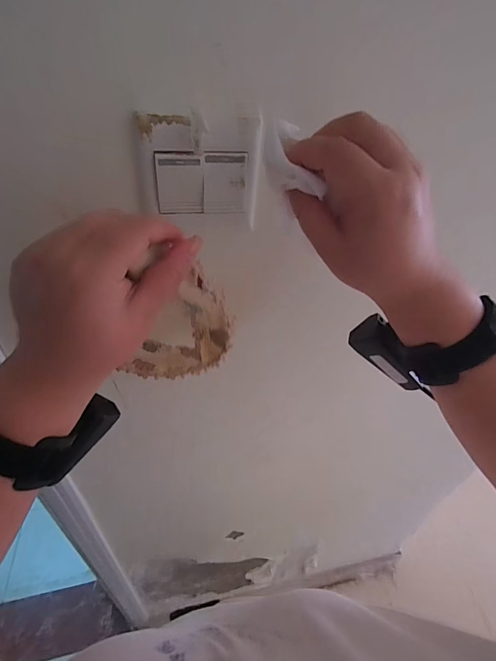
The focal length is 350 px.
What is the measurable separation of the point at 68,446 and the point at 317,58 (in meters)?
0.693

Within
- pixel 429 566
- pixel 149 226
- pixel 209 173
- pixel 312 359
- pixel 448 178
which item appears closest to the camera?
pixel 149 226

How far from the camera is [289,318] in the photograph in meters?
0.883

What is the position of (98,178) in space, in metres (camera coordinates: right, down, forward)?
(-0.133, -0.135, 0.315)

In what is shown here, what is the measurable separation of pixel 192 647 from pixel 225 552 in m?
0.696

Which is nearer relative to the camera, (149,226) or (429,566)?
(149,226)

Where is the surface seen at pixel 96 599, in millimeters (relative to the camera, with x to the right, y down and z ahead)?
(-492, 873, 1150)

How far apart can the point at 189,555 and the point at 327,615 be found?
67.2cm

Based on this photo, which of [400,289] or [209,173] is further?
[209,173]

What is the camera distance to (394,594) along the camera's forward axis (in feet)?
4.113

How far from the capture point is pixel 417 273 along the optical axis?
0.220 meters

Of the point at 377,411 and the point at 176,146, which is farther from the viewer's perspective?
the point at 377,411

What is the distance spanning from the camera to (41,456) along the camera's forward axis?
212mm

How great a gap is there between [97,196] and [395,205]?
257 millimetres

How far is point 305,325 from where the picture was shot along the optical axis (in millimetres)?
911

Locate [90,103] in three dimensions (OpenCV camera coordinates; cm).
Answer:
(-12.8, -18.4, 28.7)

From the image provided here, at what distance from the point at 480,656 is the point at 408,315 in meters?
0.198

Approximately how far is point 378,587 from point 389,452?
584 mm

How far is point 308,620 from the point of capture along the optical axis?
0.237 meters

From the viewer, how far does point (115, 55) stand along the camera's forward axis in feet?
0.950

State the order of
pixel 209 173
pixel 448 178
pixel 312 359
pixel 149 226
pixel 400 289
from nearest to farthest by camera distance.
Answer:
pixel 149 226 → pixel 400 289 → pixel 209 173 → pixel 448 178 → pixel 312 359

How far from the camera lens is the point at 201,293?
0.832 feet

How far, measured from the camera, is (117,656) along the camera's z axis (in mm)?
218
